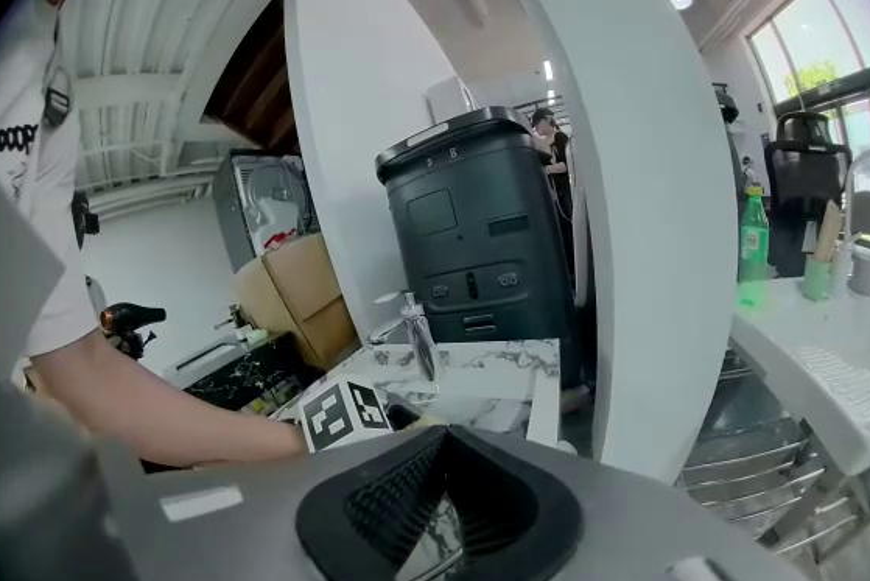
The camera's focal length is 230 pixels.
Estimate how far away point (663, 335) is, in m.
0.302
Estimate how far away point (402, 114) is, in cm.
112.3
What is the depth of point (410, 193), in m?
0.700
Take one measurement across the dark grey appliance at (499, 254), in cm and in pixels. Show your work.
Physical size ≈ 51.5 cm
Endpoints: (410, 281), (559, 236)
Size in the image = √((559 - 410)² + (281 - 236)²) = 156 px
